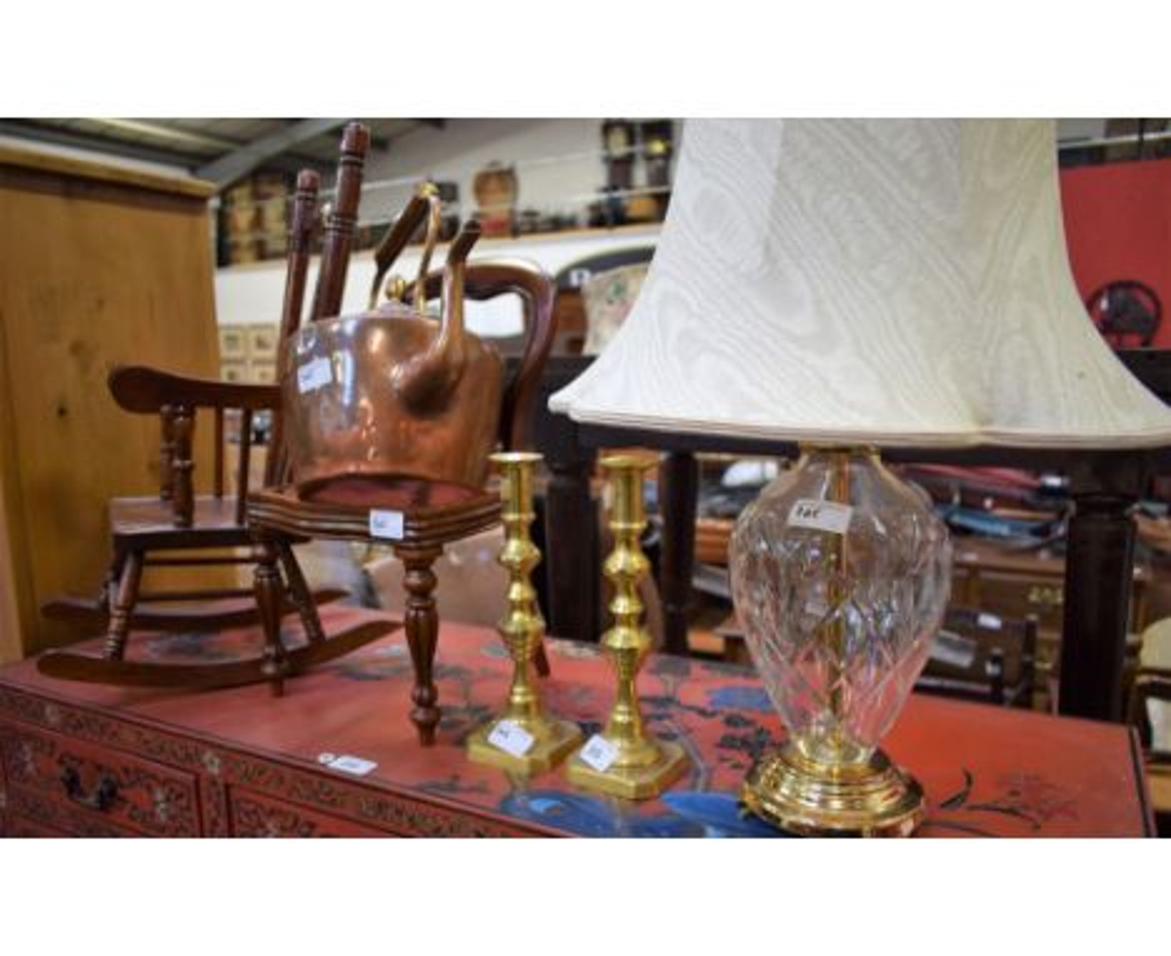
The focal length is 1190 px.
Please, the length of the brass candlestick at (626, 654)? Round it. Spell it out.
Twenty-four centimetres.
